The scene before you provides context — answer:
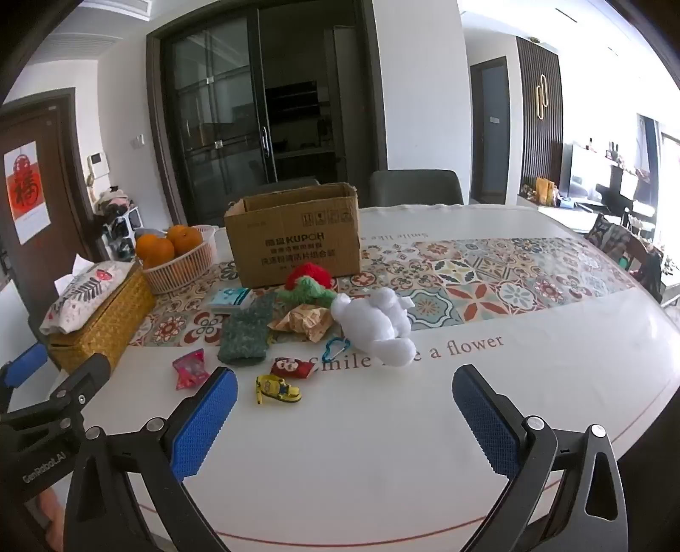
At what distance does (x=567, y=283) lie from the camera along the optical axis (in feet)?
1.344

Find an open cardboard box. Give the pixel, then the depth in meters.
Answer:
(297, 235), 0.435 meters

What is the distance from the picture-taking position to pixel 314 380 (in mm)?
308

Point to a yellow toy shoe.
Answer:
(278, 388)

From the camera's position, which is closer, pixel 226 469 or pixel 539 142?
pixel 226 469

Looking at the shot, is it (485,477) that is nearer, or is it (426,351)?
(485,477)

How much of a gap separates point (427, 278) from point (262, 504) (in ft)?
1.424

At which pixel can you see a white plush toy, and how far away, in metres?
(376, 325), 0.313 metres

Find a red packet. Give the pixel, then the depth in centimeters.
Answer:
[292, 367], 30.3 centimeters

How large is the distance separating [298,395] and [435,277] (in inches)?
12.78

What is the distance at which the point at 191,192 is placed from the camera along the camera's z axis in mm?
1606

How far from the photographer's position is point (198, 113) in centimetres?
127.7

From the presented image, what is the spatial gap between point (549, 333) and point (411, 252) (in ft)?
1.098

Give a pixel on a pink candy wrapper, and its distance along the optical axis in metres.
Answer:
(189, 367), 0.299 metres

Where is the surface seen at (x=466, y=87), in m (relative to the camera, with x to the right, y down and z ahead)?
(0.797, -1.334, 1.167)

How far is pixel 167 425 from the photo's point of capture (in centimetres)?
6.2

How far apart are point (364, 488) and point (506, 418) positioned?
0.641 feet

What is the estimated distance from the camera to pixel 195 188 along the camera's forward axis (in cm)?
159.4

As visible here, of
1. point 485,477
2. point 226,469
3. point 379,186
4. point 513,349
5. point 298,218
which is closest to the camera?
point 485,477

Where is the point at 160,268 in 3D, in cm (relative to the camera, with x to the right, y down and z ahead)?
(-39.9, -5.2, 46.8)

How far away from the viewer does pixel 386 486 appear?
0.194m

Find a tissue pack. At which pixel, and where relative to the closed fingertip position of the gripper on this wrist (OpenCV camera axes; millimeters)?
(229,299), offset (-198, -25, 291)

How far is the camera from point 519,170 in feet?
7.219
